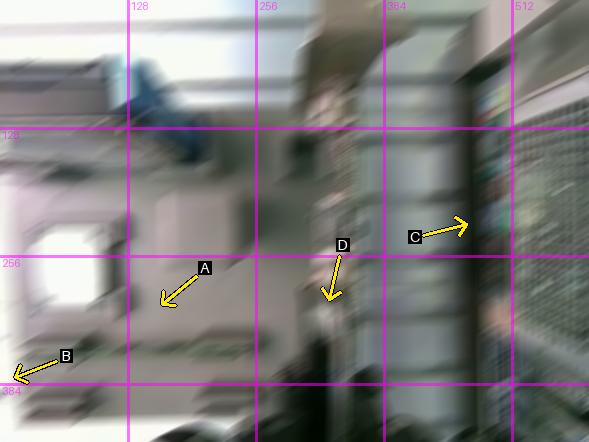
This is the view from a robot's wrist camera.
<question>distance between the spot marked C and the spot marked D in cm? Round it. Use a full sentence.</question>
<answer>Going straight from the spot marked C to the spot marked D covers 20 cm.</answer>
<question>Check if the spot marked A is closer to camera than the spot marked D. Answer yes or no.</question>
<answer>no</answer>
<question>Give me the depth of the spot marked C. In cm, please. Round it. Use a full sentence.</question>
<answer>The distance between the camera and the spot marked C comes out to 31 cm.</answer>
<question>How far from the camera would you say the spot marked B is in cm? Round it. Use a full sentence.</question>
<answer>Seen from the camera, the spot marked B lies at a depth of 33 cm.</answer>
